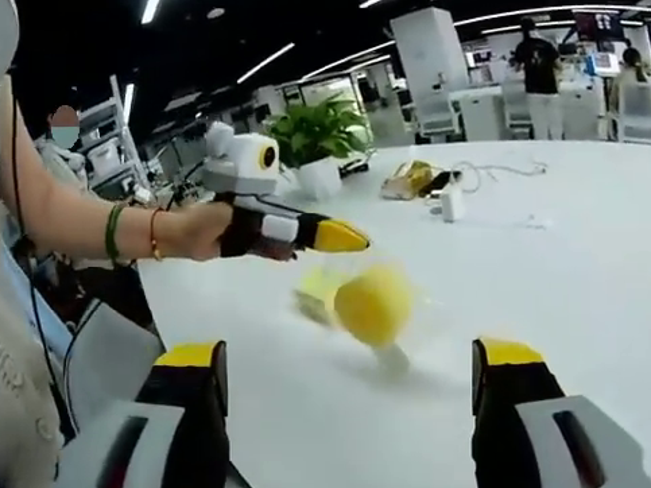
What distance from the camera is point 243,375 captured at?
0.376 metres

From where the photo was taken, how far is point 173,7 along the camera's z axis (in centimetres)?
211.3

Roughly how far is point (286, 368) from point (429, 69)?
5.694 meters

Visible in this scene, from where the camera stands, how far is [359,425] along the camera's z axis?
0.258 m

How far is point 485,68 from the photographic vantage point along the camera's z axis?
4.071 m

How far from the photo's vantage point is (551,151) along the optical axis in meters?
0.650

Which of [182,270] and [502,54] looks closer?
[182,270]

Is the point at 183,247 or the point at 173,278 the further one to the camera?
the point at 173,278

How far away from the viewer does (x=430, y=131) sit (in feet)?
10.053

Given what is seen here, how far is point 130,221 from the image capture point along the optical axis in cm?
28.5

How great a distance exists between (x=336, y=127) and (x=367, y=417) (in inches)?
31.24

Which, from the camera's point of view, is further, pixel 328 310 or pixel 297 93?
pixel 297 93

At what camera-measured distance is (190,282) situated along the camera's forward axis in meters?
0.717

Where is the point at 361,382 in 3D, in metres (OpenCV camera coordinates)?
(0.040, 0.165, 0.308)

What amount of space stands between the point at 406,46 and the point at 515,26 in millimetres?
2402

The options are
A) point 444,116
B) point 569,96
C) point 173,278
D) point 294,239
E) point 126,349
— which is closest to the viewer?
point 294,239

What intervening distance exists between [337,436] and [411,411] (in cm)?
8.2

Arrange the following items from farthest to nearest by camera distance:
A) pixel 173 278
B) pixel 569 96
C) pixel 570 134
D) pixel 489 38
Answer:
pixel 489 38
pixel 570 134
pixel 569 96
pixel 173 278

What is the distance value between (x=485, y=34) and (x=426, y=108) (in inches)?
126.09

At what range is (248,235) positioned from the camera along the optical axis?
0.939 feet

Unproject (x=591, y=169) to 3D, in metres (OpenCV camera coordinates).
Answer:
(0.692, -0.179, 0.479)

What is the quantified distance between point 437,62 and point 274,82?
321.9cm

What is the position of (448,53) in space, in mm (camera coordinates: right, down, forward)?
(2241, -3536, 4049)
